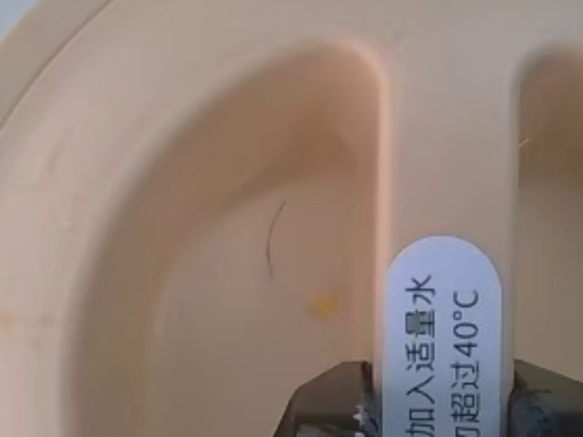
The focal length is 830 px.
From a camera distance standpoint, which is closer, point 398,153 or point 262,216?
point 398,153

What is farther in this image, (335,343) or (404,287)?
(335,343)

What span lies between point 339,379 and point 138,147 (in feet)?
0.13

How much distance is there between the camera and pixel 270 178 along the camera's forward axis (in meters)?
0.12

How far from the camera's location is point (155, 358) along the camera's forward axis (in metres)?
0.11

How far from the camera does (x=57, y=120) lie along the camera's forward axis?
10.6cm

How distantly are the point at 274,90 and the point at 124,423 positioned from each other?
47 millimetres

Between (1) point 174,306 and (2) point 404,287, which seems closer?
(2) point 404,287

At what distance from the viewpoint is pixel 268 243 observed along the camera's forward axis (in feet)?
0.40

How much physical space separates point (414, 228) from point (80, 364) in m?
0.04

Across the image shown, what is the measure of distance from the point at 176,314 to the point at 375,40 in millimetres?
46

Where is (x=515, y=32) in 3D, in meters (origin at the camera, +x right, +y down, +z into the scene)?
(0.027, -0.023, 0.102)

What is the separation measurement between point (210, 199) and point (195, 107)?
1.6 centimetres

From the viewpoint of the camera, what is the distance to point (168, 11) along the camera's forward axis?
0.11 metres

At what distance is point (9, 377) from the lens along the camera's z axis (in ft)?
0.32

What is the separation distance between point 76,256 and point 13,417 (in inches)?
0.81

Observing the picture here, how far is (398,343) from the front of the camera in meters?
0.09

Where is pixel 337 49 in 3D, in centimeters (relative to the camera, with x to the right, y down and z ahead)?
(0.6, -2.0, 10.3)

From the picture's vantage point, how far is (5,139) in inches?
4.15

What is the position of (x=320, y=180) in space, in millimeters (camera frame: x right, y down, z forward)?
(4, -5, 119)

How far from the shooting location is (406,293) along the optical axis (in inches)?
3.54
